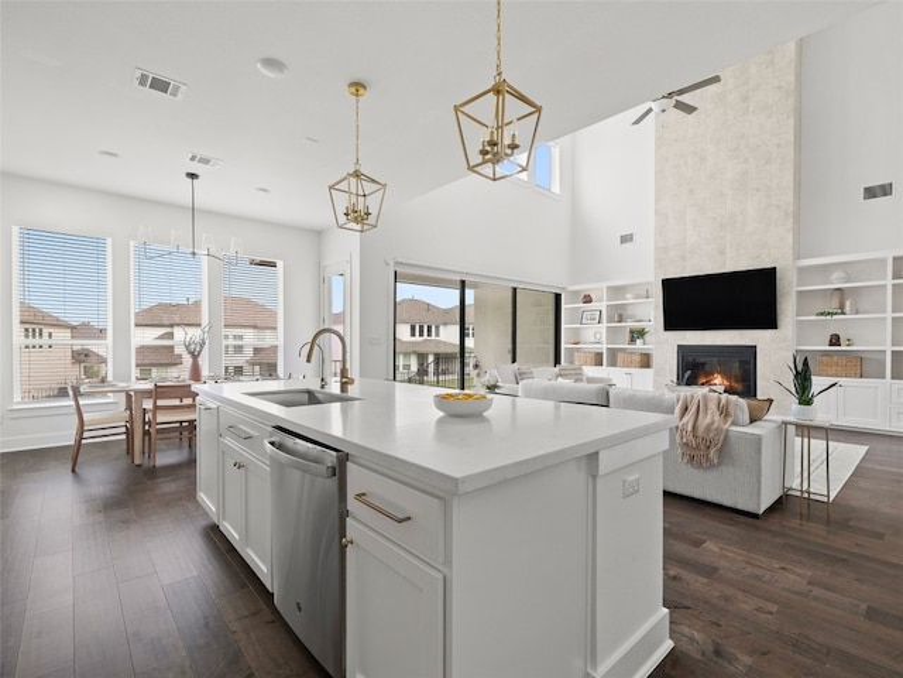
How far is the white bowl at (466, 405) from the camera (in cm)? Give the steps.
Edges: (433, 403), (492, 403)
Physical size ≈ 22.8 cm
Apparent size = 492 − 433 = 59 px
Focal length ≈ 450 px
Depth = focal length × physical size / apparent size = 450 × 22.8 / 59 = 173.9 cm
